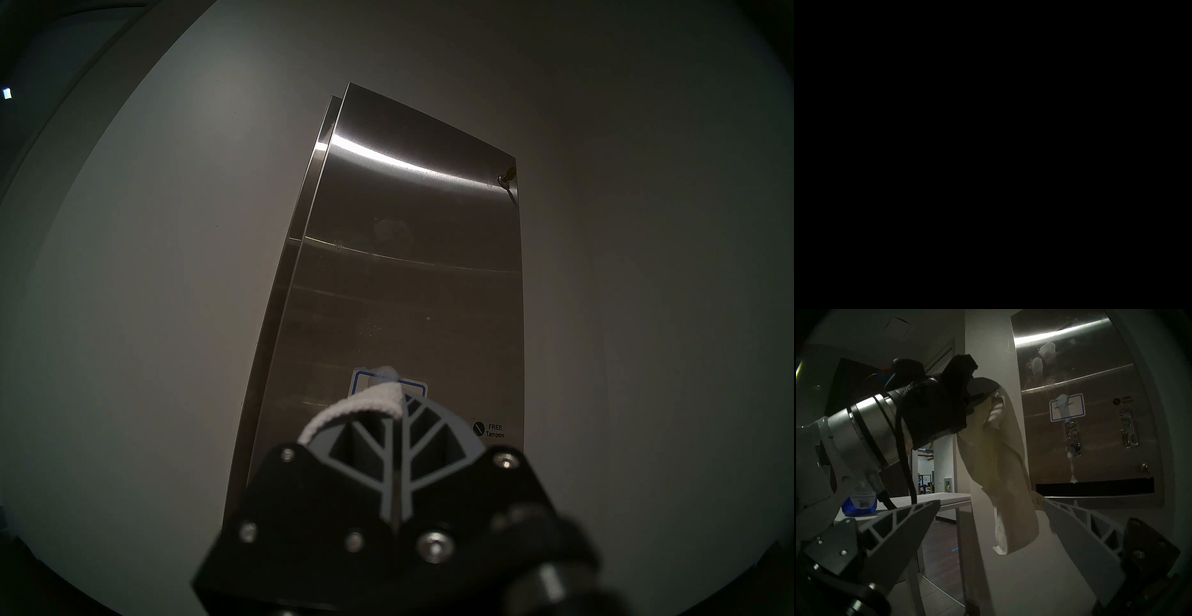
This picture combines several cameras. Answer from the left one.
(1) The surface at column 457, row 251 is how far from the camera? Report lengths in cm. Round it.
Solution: 41
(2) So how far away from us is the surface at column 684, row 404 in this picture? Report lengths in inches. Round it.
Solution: 18
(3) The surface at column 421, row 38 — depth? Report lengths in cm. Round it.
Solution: 62
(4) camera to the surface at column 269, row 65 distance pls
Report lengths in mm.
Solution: 443
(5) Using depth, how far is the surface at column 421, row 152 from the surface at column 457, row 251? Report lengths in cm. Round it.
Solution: 16
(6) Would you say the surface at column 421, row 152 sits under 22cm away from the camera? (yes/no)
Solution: no
